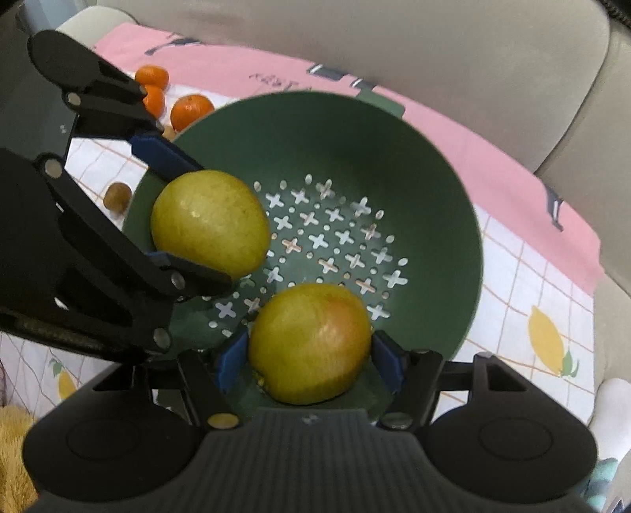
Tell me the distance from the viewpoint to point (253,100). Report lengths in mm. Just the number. 164
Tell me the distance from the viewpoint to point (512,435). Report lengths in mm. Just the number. 44
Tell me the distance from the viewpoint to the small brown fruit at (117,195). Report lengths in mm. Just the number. 209
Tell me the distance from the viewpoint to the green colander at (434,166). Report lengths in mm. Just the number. 162
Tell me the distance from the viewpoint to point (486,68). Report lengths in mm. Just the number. 227
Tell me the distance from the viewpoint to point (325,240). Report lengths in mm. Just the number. 224
